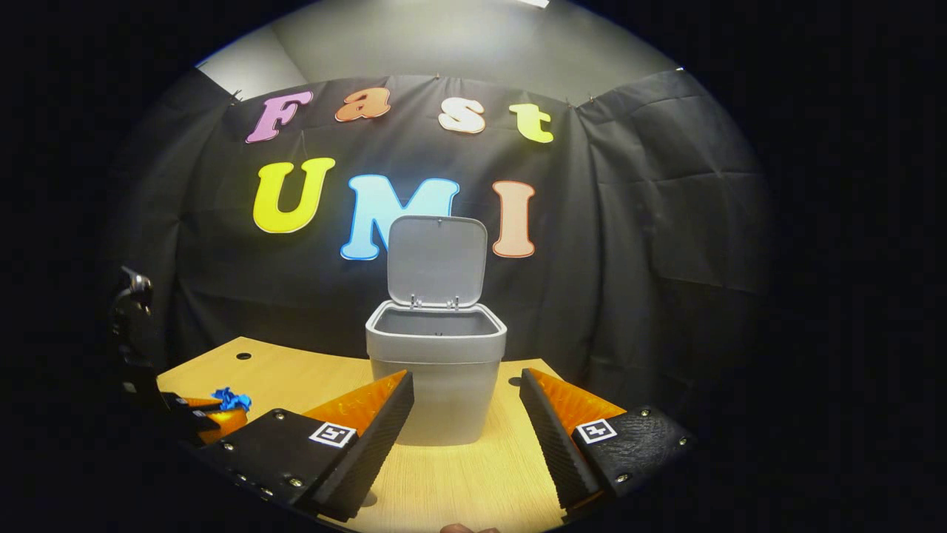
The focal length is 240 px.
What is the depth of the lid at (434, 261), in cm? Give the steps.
Actual span ≈ 19.4 cm
Edges: (387, 259), (485, 264)
Apparent span = sqrt((485 - 387)^2 + (264 - 259)^2) = 98 px
Depth = focal length * actual span / apparent span = 240 * 19.4 / 98 = 47.5 cm
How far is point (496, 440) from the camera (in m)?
0.37
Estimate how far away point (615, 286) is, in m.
0.79
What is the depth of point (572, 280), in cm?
84.7
